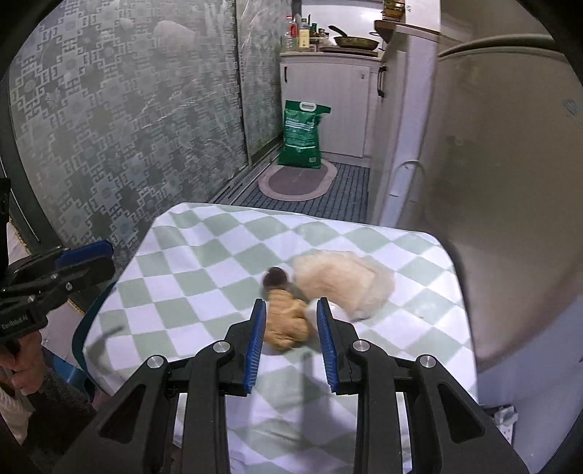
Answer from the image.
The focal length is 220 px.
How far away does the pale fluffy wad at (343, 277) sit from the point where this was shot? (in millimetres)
Approximately 160 millimetres.
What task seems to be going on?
Picking up small crumpled items
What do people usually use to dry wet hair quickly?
A hair dryer
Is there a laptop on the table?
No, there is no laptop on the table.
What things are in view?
Checked cloth, crumpled items, green bag, pan, cabinet, gripper
